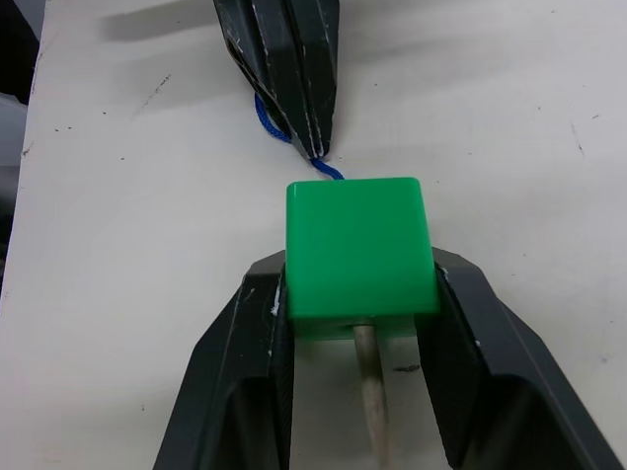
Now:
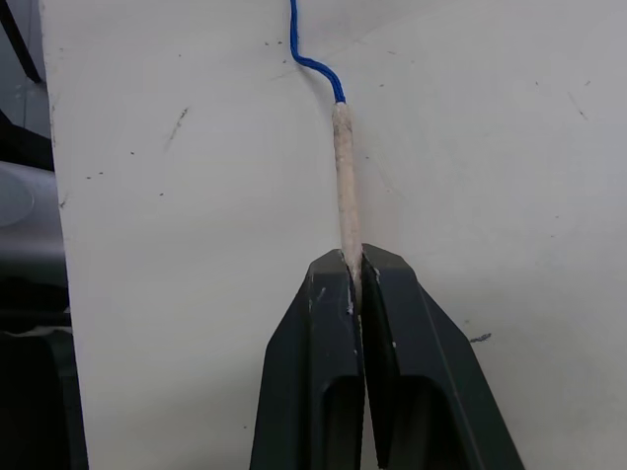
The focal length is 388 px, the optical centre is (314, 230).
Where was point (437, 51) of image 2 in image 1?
[438, 58]
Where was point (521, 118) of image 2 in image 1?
[511, 145]
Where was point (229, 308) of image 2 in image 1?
[155, 288]
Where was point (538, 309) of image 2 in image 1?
hidden
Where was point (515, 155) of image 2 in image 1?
[494, 183]
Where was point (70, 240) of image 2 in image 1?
[23, 190]
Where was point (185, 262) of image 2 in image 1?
[125, 233]
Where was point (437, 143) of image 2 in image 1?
[412, 156]
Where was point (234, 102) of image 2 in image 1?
[215, 78]
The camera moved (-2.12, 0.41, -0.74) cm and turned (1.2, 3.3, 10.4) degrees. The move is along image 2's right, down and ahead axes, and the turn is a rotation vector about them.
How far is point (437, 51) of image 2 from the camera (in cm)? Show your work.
In image 1: (438, 58)
Lens distortion: small
Corrected for the turn = (438, 58) rotated by (-1.2, -3.3, -10.4) degrees = (382, 53)
Shift in x = 382 - 437 = -55 px
Pixels from centre = 382 - 314 = 68 px
Depth = (focal length * move right - pixels from centre * move ahead) / shift = (388 * (-2.12) - 68 * (-0.74)) / (-55) = (-822.56 - (-50.32)) / (-55) = -772.24 / (-55) = 14.0 cm
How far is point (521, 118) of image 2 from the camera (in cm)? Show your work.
In image 1: (511, 145)
Lens distortion: small
Corrected for the turn = (511, 145) rotated by (-1.2, -3.3, -10.4) degrees = (466, 124)
Shift in x = 466 - 521 = -55 px
Pixels from centre = 466 - 314 = 152 px
Depth = (focal length * move right - pixels from centre * move ahead) / shift = (388 * (-2.12) - 152 * (-0.74)) / (-55) = (-822.56 - (-112.48)) / (-55) = -710.08 / (-55) = 12.9 cm
